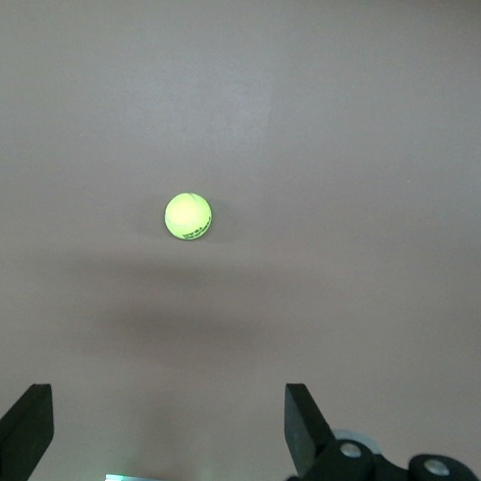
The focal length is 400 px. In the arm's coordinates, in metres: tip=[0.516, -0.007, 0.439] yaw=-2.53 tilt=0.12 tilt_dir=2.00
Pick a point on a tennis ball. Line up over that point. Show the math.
Tennis ball: pixel (188, 215)
Where the gripper would land: (193, 228)
Gap right in the picture ~ -0.006 m
Gap up in the picture ~ 0.019 m
Picture right, in the arm's axes = (cos(yaw), sin(yaw)) = (cos(-2.53), sin(-2.53)) = (-0.819, -0.574)
Picture up, in the arm's axes = (-sin(yaw), cos(yaw)) = (0.574, -0.819)
Move = gap right * picture right + gap up * picture up = -0.006 * (-0.819, -0.574) + 0.019 * (0.574, -0.819) = (0.016, -0.012) m
Target = tip + move = (0.516, -0.007) + (0.016, -0.012) = (0.532, -0.019) m
Length of the move = sqrt(0.016**2 + (-0.012)**2) = 0.02000 m
Lined up before moving (within 0.02 m)? 0.02000 >= 0.02, so no
